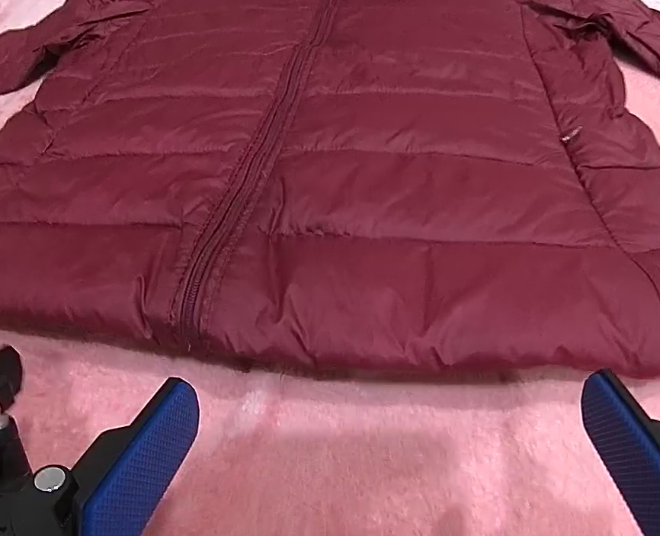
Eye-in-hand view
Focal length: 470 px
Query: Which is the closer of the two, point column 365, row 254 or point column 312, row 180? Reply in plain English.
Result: I'd say point column 365, row 254.
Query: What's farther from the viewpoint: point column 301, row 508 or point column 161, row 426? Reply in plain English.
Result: Point column 301, row 508 is more distant.
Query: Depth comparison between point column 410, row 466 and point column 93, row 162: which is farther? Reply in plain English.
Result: Point column 93, row 162 is further.
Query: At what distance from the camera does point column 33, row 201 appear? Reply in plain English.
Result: About 23.7 cm.
